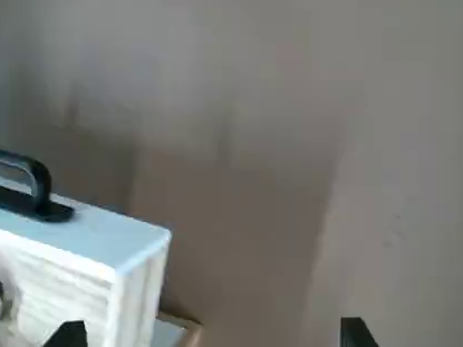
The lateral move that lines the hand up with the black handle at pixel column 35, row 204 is 13.3 centimeters left.
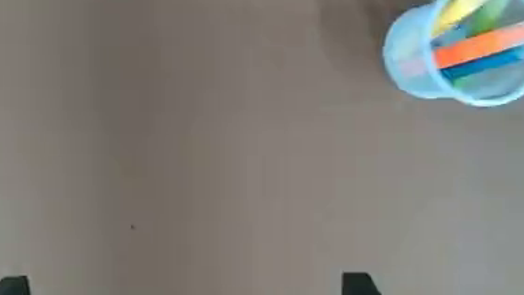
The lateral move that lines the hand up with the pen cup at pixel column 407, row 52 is 15.6 centimeters right.
